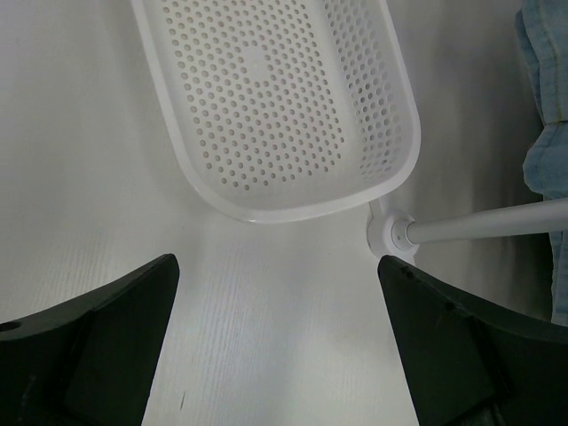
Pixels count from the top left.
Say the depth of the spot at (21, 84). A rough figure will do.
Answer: ~301 millimeters.
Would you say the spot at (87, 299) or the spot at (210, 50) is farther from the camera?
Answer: The spot at (210, 50).
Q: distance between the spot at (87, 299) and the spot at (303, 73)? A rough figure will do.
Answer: ~361 millimeters.
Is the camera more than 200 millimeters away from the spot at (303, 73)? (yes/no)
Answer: Yes.
